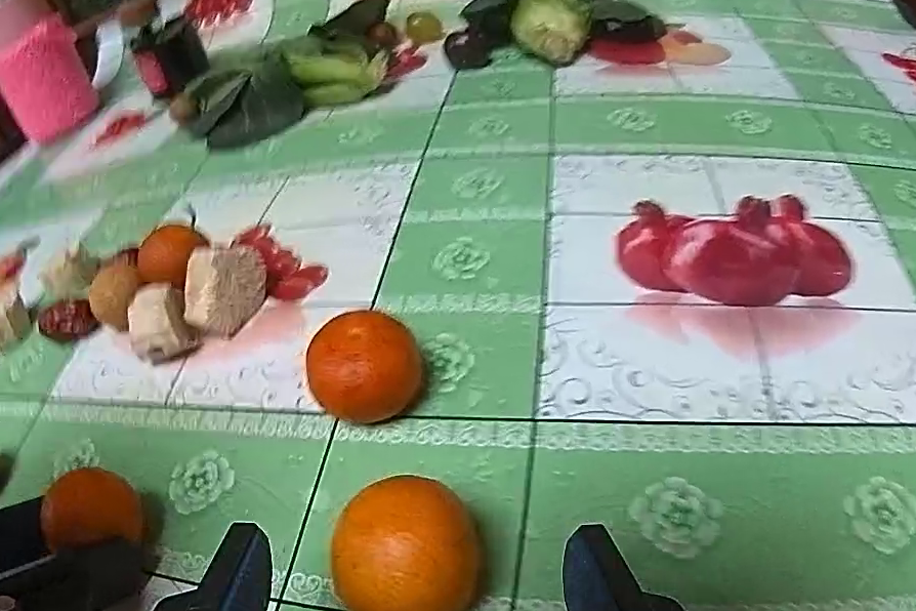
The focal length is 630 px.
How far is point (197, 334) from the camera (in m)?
0.22
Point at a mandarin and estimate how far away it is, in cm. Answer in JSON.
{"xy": [408, 559], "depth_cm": 12.3}
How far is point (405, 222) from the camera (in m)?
0.24
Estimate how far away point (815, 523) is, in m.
0.13
